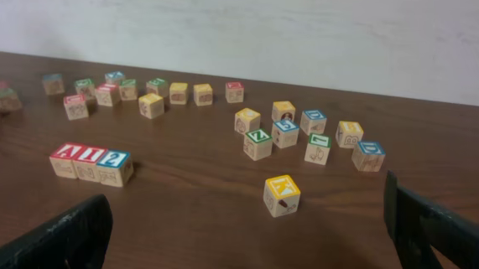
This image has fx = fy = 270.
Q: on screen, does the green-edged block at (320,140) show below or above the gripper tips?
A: above
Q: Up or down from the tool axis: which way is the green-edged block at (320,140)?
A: down
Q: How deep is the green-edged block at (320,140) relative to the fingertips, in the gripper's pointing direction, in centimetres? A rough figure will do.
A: 26 centimetres
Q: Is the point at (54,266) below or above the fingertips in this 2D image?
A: below
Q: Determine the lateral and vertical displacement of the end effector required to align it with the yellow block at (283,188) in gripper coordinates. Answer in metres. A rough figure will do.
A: right 0.04 metres, then down 0.12 metres
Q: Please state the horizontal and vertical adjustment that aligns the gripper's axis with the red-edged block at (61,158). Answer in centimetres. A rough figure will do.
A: left 22 centimetres, then down 11 centimetres
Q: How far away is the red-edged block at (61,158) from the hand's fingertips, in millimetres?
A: 312 millimetres
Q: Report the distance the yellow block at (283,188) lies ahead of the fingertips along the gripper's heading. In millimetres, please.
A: 167 millimetres
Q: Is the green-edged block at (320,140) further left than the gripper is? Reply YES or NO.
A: NO
